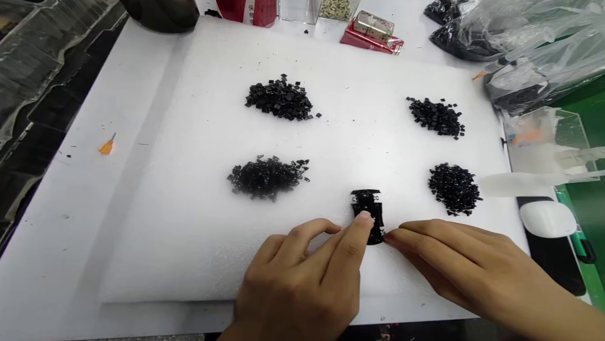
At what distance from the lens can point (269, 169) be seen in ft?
0.59

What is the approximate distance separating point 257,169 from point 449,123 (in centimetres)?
25.1

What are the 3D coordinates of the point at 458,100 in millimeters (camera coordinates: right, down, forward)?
(221, -130, 273)

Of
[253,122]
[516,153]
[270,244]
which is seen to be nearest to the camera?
[270,244]

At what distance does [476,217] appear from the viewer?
8.28 inches

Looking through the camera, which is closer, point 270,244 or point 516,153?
point 270,244

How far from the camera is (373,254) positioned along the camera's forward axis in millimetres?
179

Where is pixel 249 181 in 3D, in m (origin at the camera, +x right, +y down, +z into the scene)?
(-0.048, 0.013, 0.179)

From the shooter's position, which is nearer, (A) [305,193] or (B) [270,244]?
(B) [270,244]

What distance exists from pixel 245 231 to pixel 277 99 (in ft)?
0.58

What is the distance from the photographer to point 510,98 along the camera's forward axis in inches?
10.63

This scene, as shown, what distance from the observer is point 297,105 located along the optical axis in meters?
0.22

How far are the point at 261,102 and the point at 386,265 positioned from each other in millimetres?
251

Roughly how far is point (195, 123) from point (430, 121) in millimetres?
273

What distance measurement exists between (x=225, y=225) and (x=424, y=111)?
0.942 feet

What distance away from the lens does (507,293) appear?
0.349 ft

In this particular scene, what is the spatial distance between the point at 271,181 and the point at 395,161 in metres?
0.14

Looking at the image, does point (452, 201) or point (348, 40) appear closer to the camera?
point (452, 201)

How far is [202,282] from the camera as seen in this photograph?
154 millimetres

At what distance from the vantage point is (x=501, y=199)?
0.752 ft

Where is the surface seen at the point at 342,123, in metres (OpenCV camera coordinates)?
(0.047, -0.072, 0.229)

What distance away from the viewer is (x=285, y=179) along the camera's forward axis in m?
0.18

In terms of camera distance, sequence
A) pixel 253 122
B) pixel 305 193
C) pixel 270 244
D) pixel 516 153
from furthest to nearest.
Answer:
pixel 516 153
pixel 253 122
pixel 305 193
pixel 270 244
